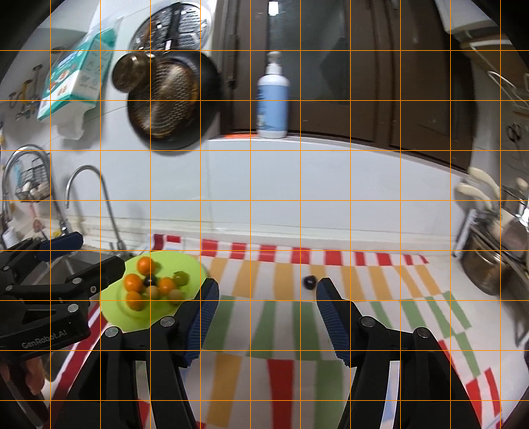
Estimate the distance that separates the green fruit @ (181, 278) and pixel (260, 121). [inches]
13.2
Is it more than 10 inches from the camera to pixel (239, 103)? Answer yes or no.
yes
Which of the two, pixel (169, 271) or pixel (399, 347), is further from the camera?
pixel (169, 271)
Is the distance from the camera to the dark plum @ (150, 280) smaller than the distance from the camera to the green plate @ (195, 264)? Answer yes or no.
yes
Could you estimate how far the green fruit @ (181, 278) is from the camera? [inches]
13.4
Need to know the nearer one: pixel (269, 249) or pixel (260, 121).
pixel (260, 121)
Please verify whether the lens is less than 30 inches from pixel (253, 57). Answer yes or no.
yes
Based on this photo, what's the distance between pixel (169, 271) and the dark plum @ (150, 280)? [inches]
2.3
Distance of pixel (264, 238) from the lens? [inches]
17.8
